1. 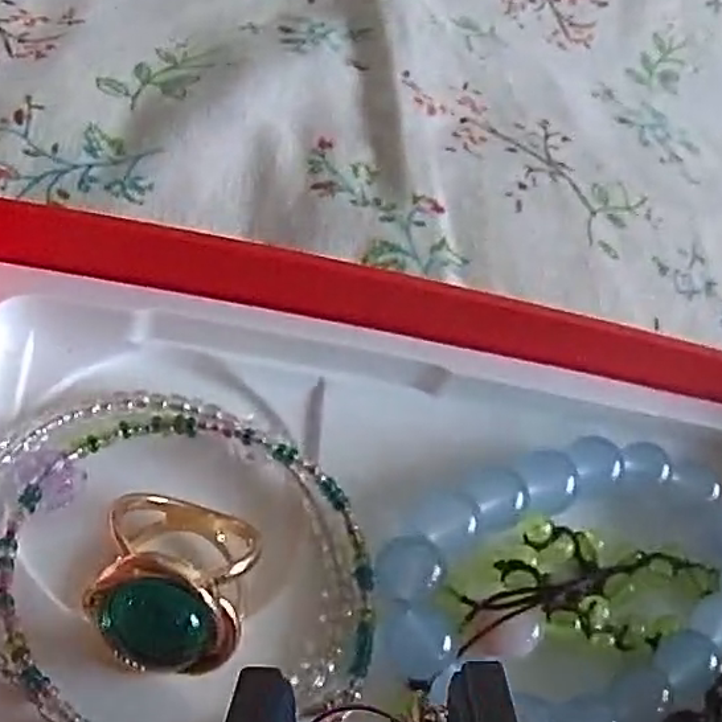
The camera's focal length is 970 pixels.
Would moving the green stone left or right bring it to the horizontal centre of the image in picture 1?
Right.

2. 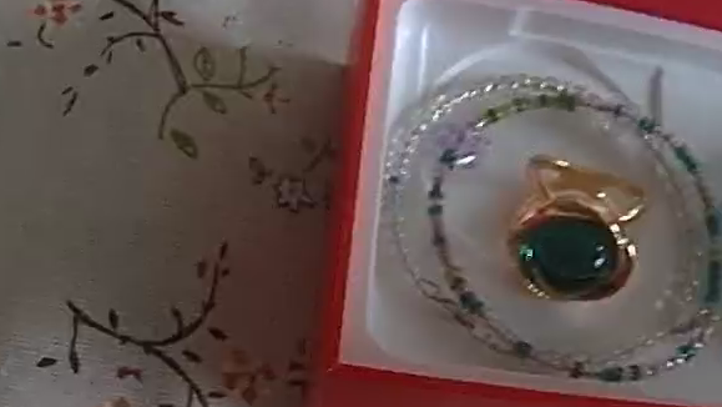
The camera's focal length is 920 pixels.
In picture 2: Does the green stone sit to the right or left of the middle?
Right.

